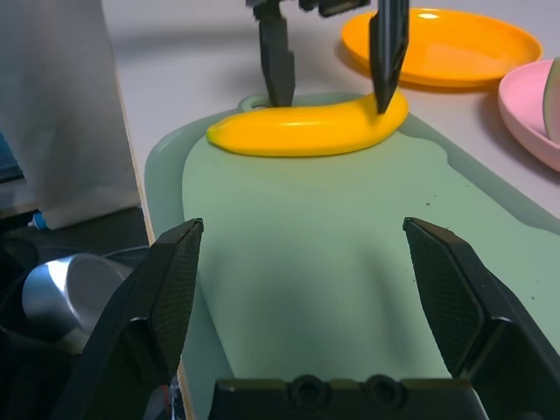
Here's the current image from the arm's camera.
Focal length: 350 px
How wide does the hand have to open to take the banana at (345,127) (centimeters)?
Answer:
3.6
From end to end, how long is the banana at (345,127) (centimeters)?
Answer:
15.0
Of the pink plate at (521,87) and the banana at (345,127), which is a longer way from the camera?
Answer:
pink plate
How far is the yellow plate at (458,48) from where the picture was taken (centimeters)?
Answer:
38.5
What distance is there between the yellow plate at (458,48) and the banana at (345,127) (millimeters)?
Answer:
246
